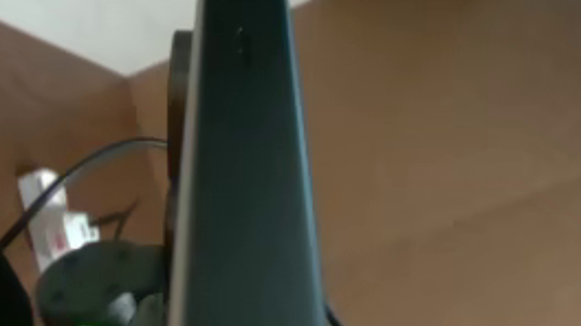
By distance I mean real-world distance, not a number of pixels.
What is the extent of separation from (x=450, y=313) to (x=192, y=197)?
108.9 centimetres

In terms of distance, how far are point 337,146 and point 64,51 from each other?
0.453m

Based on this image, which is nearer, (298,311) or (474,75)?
(298,311)

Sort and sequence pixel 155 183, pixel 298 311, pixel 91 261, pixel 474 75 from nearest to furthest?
1. pixel 298 311
2. pixel 91 261
3. pixel 474 75
4. pixel 155 183

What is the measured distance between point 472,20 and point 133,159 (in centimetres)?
58.7

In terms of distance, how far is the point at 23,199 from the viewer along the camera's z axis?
805mm

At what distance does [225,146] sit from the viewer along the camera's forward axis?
86 mm

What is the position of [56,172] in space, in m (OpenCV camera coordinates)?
(-0.298, 0.012, 0.900)

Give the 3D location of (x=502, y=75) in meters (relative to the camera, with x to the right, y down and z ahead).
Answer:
(0.326, -0.136, 1.116)

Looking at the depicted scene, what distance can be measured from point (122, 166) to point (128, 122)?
0.124 m

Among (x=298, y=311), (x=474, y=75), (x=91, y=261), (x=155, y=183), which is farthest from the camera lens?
(x=155, y=183)

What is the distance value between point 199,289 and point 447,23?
1124 mm

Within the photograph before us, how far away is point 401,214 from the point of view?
3.742 ft

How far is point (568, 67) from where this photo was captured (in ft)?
3.585

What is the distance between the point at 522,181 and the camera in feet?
3.615

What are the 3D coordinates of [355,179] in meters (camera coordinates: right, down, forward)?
(0.101, 0.023, 1.159)

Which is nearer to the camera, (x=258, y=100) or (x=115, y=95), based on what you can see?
(x=258, y=100)

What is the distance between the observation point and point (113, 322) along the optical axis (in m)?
0.336

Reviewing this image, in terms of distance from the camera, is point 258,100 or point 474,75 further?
point 474,75

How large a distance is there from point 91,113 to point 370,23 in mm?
471

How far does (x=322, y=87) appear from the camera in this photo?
1.179m

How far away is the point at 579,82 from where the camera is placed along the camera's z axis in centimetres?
108.8

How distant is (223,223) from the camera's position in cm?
7.9
